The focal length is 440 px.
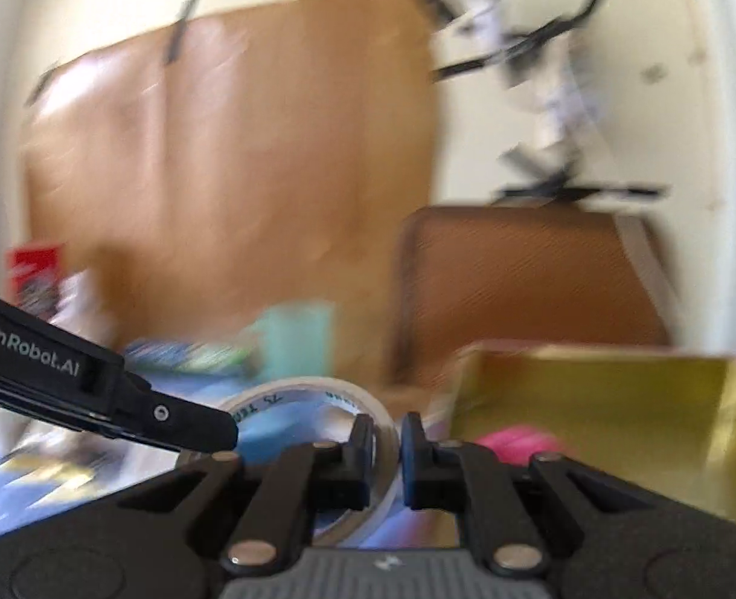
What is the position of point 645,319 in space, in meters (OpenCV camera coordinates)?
(0.343, 0.022, 0.481)

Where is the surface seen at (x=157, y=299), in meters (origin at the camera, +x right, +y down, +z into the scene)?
(-0.324, -0.002, 0.638)

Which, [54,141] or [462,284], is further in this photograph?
[54,141]

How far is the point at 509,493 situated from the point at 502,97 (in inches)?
21.63

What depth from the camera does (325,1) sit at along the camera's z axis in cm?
52.6

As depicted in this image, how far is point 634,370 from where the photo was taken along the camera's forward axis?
368 millimetres

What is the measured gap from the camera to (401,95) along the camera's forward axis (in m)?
0.528

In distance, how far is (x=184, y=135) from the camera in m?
0.590

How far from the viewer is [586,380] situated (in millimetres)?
382

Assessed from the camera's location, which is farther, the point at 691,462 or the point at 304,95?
the point at 304,95

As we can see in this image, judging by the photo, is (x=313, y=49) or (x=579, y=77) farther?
(x=313, y=49)

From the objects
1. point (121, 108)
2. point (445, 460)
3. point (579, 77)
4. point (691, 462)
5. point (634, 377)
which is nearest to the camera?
point (445, 460)

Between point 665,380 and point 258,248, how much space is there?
1.685 ft

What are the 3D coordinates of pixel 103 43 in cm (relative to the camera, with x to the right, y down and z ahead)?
(-47.1, -45.5, 59.9)

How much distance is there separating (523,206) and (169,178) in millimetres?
495

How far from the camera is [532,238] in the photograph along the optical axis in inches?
19.77

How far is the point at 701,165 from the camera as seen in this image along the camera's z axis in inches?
18.58

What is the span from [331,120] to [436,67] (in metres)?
0.153

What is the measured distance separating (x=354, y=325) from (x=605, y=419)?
331 mm

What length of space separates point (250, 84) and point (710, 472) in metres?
0.693

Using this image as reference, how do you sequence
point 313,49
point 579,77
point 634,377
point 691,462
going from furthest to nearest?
1. point 313,49
2. point 579,77
3. point 634,377
4. point 691,462

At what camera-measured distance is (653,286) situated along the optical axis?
0.477m

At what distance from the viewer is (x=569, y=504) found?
0.064 metres
